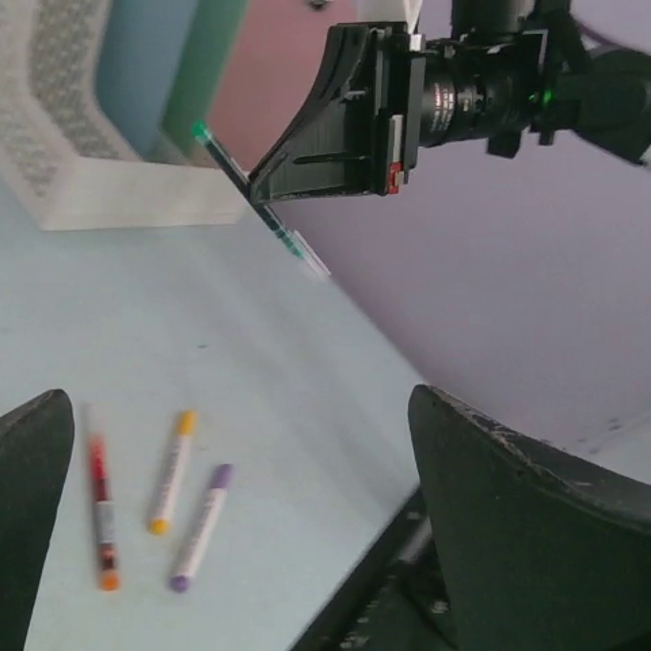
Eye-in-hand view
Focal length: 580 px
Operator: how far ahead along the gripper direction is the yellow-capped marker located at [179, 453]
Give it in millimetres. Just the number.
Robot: 140
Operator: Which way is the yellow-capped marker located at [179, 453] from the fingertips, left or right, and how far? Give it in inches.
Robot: left by 2.0
